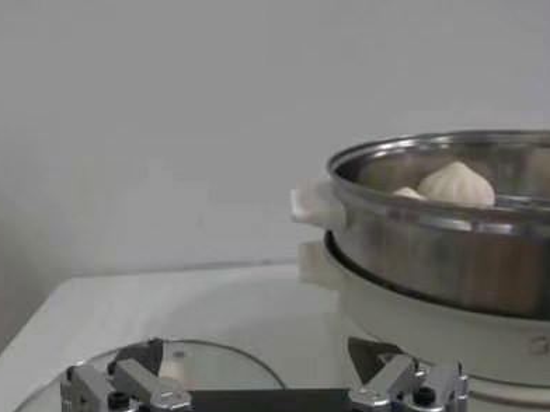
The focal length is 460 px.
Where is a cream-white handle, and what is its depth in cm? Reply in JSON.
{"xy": [317, 209], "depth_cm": 39.2}
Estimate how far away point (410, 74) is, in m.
0.662
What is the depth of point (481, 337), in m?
0.312
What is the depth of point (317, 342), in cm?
55.0
